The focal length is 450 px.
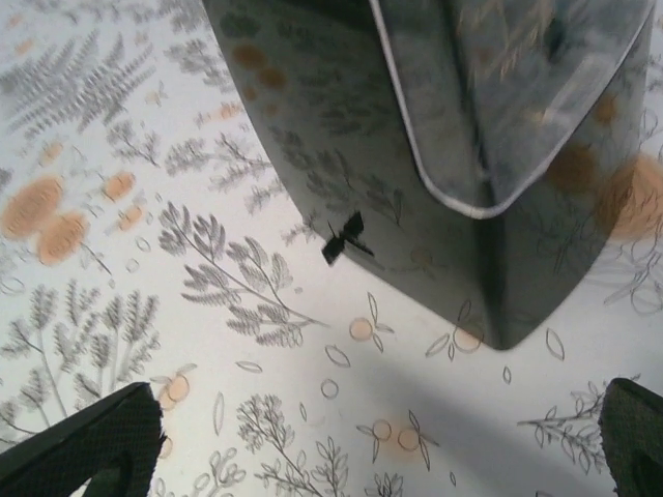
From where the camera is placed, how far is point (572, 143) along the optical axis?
3.63 inches

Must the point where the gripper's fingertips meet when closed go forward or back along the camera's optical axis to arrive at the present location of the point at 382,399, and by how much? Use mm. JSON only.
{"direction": "forward", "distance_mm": 48}

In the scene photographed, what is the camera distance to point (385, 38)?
70 mm

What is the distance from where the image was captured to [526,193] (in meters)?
0.090

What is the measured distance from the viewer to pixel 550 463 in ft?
0.385

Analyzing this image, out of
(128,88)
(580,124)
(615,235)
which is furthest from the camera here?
(128,88)

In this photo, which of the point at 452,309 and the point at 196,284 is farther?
the point at 196,284

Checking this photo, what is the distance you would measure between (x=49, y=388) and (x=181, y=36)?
0.227 m

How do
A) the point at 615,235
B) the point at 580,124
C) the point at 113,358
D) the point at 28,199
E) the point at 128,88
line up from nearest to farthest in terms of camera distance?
the point at 580,124 < the point at 615,235 < the point at 113,358 < the point at 28,199 < the point at 128,88

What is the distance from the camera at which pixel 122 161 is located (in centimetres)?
25.7

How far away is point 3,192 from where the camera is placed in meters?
0.281

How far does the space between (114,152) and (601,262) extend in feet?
0.827

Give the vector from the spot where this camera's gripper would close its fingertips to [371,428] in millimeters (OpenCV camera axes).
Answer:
(1, 22, 45)

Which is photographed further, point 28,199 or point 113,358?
point 28,199

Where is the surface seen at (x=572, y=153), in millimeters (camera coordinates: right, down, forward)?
(54, -21, 95)

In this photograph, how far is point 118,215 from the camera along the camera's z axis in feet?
0.769

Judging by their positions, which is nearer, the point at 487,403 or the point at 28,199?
the point at 487,403

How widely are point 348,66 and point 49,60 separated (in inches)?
14.10

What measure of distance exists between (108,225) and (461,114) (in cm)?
20.7

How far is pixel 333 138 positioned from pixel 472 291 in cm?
5.3

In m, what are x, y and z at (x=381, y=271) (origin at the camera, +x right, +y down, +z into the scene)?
(0.018, 0.008, 0.156)

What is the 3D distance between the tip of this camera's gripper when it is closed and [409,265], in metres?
0.050

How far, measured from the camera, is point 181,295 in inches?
7.62

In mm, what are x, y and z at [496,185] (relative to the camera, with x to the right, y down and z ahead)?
(33, -12, 85)

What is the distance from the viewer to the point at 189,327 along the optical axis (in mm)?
184

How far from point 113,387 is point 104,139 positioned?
0.156 metres

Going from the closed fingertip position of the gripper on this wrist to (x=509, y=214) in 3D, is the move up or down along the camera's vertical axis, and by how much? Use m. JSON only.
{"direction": "up", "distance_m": 0.042}
